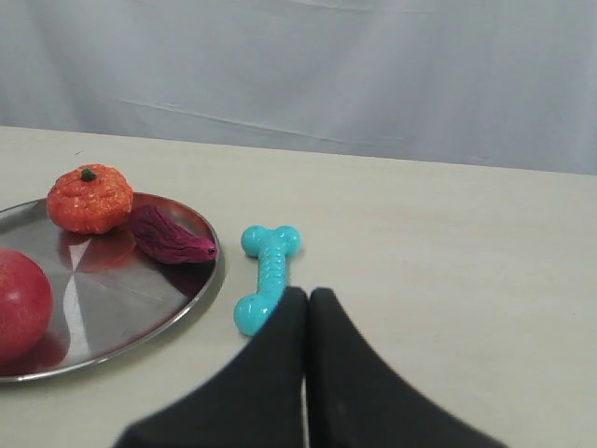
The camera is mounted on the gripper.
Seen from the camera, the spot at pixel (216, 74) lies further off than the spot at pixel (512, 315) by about 62.6 centimetres.
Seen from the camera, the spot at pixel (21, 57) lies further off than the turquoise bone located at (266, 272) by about 64.3 centimetres.
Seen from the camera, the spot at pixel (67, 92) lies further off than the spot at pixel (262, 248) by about 64.3 centimetres.
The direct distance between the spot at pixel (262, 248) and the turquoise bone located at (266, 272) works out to 3.9 centimetres.
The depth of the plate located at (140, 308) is 38.5 centimetres.
